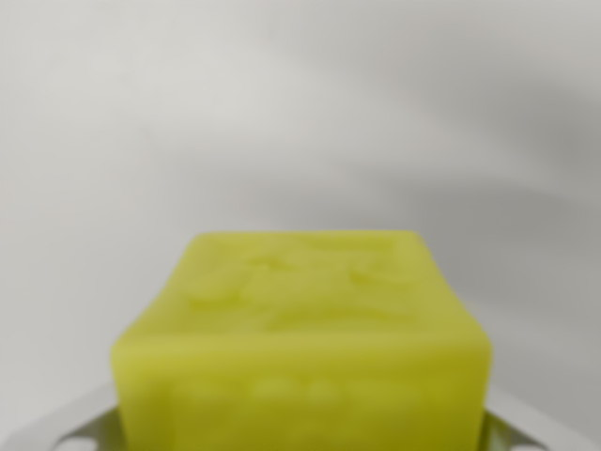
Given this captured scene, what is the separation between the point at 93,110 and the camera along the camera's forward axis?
21.9cm

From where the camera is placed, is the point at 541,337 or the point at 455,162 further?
the point at 541,337

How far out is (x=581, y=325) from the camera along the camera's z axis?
25.5 cm

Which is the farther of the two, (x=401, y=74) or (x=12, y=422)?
(x=12, y=422)

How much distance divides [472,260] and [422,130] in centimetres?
7.3

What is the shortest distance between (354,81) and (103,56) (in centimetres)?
11.2

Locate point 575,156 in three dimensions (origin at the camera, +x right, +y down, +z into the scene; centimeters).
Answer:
(12.7, -3.4, 22.8)

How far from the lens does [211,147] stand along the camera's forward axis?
8.86 inches

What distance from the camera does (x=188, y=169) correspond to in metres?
0.23

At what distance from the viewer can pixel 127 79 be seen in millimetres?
216

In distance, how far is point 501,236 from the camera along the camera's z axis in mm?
240

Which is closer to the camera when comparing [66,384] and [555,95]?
[555,95]

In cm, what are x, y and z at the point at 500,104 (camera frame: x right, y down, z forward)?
(8.9, -5.6, 22.1)

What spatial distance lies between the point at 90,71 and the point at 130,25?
27 millimetres

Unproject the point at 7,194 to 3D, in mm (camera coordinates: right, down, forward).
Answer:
(-144, -16, 230)

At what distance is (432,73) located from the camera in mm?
216

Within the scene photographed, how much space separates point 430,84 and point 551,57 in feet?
0.18

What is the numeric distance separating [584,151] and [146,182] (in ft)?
0.69

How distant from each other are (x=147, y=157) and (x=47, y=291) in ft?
0.30

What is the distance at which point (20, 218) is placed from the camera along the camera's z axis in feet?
0.77

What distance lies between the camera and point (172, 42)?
21.1 centimetres
